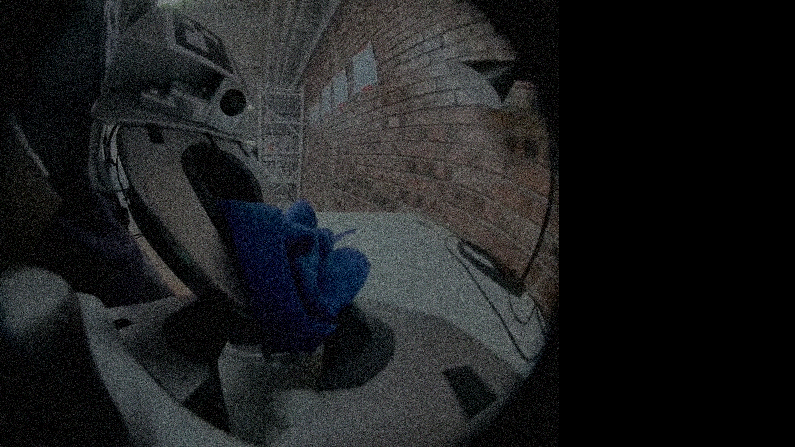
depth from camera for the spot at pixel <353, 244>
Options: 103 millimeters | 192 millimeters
192 millimeters
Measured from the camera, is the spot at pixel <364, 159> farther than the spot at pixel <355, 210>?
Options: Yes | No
No
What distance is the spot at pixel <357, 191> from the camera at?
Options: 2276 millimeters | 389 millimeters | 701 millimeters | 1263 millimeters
701 millimeters
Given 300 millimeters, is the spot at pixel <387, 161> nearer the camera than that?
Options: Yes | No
No
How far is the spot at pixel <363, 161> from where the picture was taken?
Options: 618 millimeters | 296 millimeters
618 millimeters
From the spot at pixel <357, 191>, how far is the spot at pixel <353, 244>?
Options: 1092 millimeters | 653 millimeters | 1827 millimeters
653 millimeters
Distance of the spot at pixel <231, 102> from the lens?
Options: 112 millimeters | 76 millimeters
76 millimeters
